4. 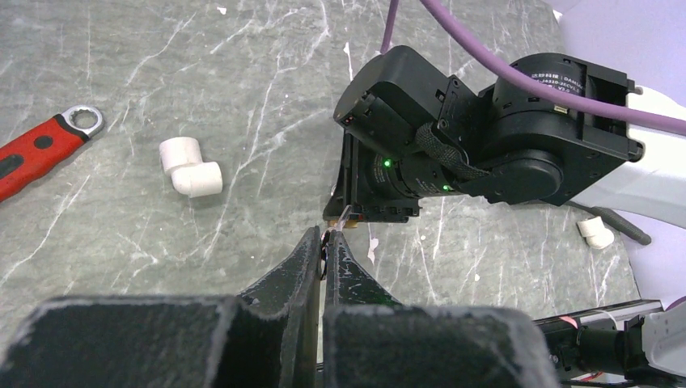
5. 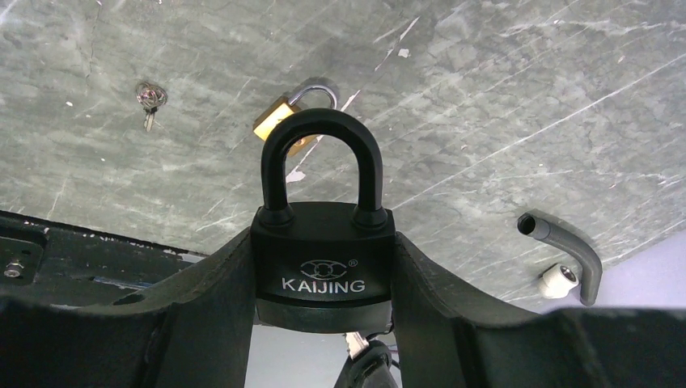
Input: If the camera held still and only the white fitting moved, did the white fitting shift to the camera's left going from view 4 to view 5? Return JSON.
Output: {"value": "no"}
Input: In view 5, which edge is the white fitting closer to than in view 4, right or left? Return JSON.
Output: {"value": "right"}
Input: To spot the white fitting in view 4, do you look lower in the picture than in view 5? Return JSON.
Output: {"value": "no"}
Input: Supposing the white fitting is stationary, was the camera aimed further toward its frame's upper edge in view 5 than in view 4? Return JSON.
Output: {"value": "yes"}
